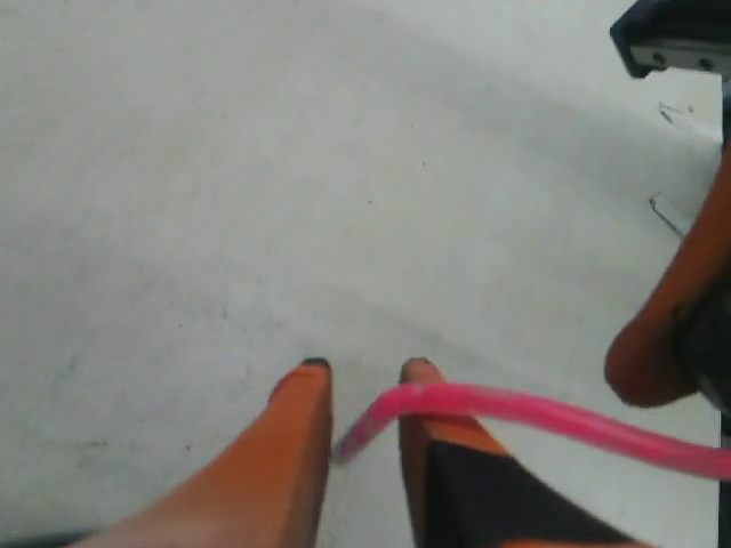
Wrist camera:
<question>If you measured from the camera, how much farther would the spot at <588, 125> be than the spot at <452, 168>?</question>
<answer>Around 56mm</answer>
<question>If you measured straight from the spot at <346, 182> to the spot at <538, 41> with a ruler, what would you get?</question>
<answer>Around 219mm</answer>
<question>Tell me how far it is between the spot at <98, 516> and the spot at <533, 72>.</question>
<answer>Around 377mm</answer>
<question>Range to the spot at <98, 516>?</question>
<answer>Around 207mm</answer>
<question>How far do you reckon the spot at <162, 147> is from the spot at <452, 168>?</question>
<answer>Around 167mm</answer>
